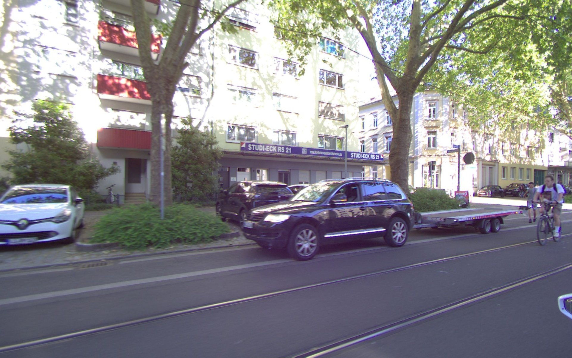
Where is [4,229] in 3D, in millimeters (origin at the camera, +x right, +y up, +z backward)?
(-6167, -1016, -6380)

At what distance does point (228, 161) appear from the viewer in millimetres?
21005

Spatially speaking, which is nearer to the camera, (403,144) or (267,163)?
(403,144)

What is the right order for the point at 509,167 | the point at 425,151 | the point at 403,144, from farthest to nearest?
1. the point at 509,167
2. the point at 425,151
3. the point at 403,144

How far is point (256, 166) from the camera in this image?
73.6 feet

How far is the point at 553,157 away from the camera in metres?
51.6

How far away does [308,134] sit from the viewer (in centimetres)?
2501

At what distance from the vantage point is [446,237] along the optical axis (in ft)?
28.2

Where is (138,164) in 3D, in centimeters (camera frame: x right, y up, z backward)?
(-1014, 107, -1992)

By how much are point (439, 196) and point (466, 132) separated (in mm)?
29236

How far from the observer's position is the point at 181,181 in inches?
670

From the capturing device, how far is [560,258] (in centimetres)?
602

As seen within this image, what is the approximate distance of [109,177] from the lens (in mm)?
17535

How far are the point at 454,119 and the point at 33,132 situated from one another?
130 ft

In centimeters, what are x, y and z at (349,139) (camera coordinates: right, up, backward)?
(572, 375, -2744)

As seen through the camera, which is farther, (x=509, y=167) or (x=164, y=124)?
(x=509, y=167)

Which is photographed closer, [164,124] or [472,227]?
[164,124]

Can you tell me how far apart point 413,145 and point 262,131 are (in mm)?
21914

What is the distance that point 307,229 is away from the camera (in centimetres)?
612

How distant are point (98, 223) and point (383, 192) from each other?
7.28 m

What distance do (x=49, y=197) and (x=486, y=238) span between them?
13.1 m

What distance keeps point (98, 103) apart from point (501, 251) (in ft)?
65.6

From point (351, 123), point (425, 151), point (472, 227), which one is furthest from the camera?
point (425, 151)
